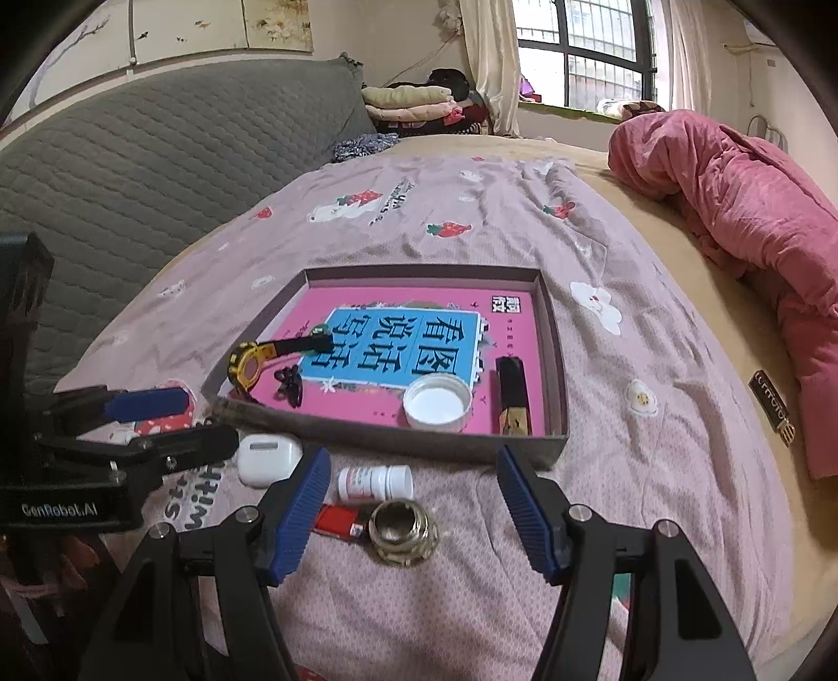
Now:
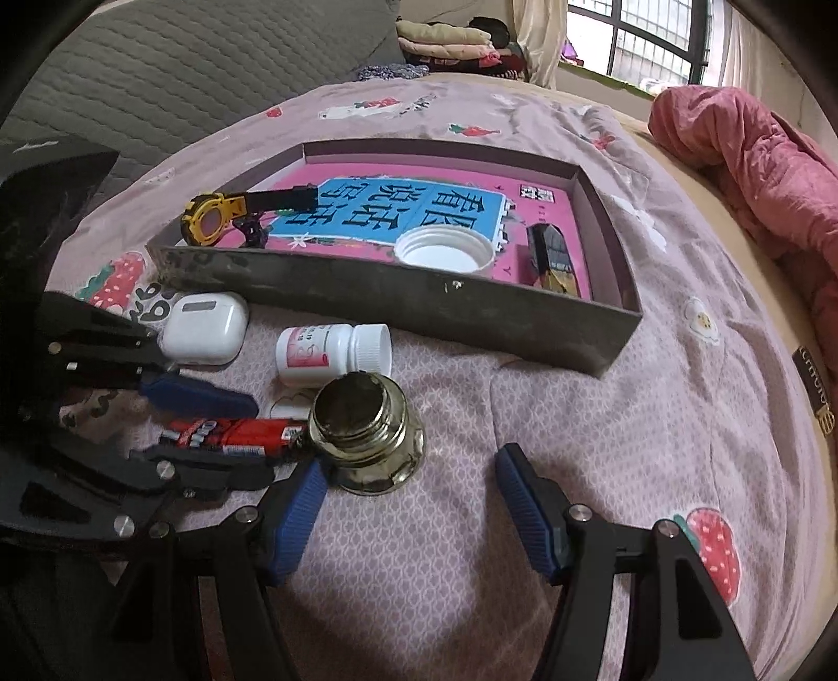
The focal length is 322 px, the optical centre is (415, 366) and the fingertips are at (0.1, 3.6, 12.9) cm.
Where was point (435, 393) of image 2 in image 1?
[442, 498]
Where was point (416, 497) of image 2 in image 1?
[439, 560]
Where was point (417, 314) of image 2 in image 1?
[424, 448]
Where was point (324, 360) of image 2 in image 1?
[372, 495]
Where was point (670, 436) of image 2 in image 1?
[603, 501]
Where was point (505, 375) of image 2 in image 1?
[484, 479]
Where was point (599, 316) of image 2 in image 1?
[541, 442]
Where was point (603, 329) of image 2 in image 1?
[543, 448]
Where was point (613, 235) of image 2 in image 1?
[559, 358]
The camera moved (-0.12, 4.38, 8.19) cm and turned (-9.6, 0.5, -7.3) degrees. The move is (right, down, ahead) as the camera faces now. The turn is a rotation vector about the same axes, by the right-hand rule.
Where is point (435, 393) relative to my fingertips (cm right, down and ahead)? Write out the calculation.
Same point in image 1: (442, 498)
Lens distortion: too large to triangulate
Depth ≈ 13.3 cm
Right of the camera = (x − centre x) × depth / focal length = (435 − 415) × 13.3 / 322 = 0.8 cm
Down from the camera = (y − centre y) × depth / focal length = (393 − 366) × 13.3 / 322 = 1.1 cm
Offset = (right, down, depth) − fingertips = (0.8, 1.1, 13.3) − (0.1, 3.6, 12.9) = (0.7, -2.5, 0.4) cm
Between the fingers? no
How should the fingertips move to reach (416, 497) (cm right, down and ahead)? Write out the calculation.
Same point in image 1: (439, 560)
Lens distortion: too large to triangulate
Depth ≈ 11.3 cm
Right of the camera ≈ 0.0 cm
Down from the camera ≈ 4.9 cm
Offset = (right, down, depth) − fingertips = (0.0, 4.9, 11.3) − (0.1, 3.6, 12.9) = (-0.1, 1.3, -1.6) cm
Between the fingers? yes
